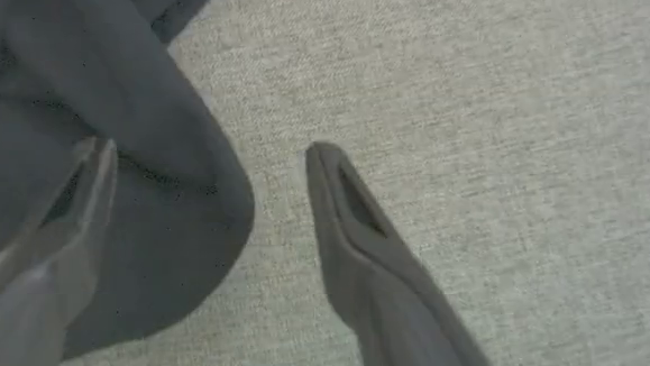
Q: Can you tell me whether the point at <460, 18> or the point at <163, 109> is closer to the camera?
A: The point at <163, 109>
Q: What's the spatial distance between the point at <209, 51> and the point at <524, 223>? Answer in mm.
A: Approximately 99 mm
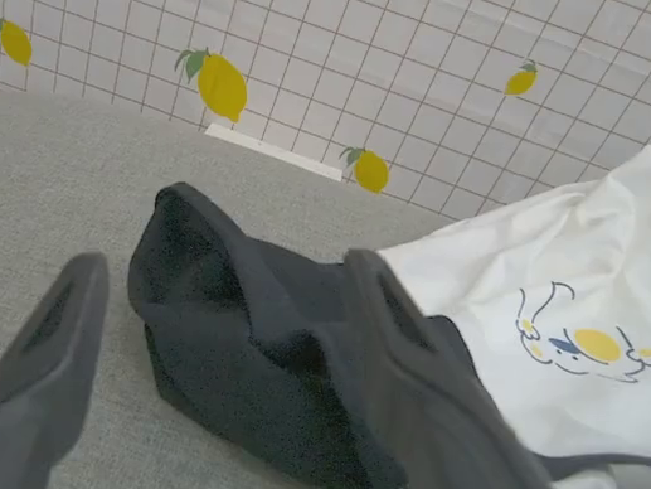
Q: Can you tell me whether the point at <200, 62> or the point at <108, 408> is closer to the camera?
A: The point at <108, 408>
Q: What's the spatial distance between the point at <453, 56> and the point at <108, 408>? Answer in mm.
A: Approximately 783 mm
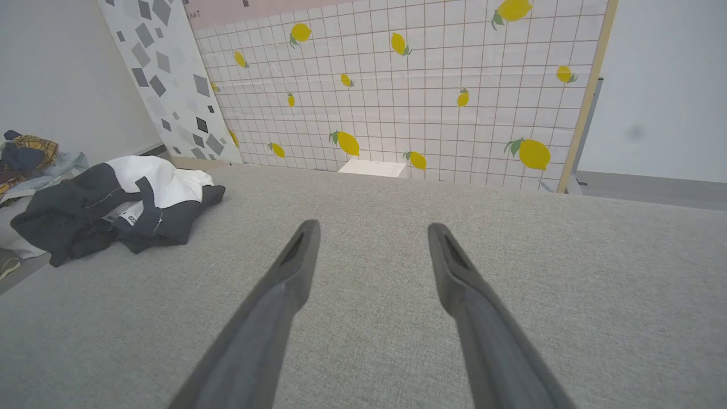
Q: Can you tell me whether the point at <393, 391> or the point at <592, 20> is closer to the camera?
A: The point at <393, 391>
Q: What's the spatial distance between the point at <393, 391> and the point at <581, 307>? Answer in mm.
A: Approximately 154 mm
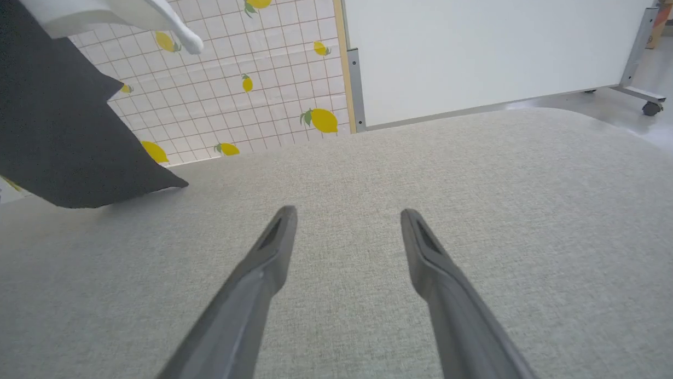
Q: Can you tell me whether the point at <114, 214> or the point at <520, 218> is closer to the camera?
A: The point at <520, 218>
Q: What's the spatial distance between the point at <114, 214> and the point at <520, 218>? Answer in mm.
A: Approximately 412 mm
